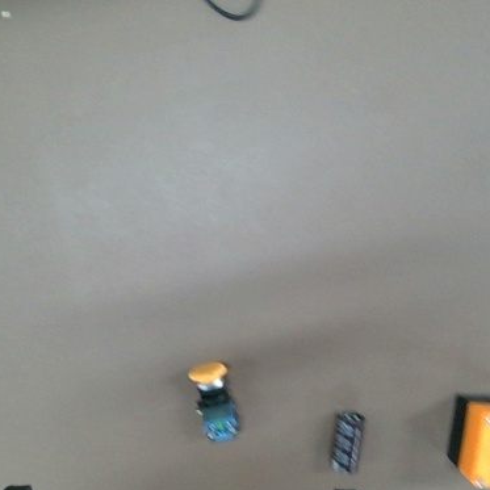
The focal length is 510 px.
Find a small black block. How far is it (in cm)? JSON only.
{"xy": [350, 442], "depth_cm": 54.1}
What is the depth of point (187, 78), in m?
0.501
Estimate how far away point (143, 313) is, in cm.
54.5
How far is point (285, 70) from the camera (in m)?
0.498
